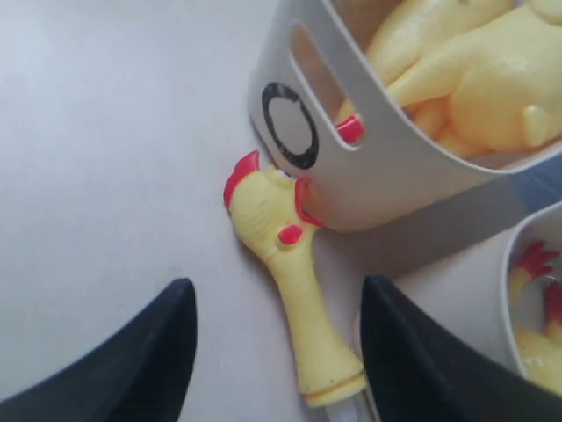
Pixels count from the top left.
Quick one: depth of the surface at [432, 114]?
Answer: 0.306 m.
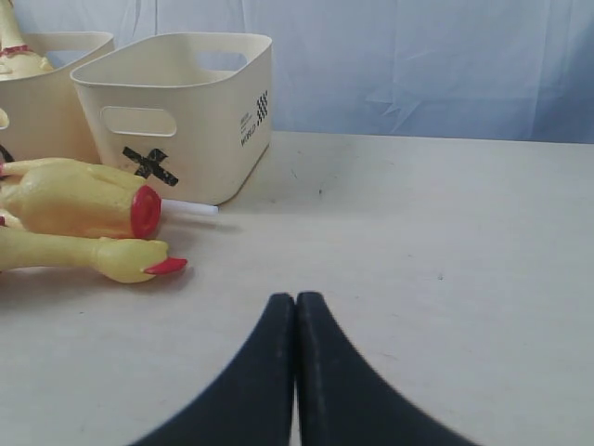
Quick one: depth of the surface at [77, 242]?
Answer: 0.404 m.
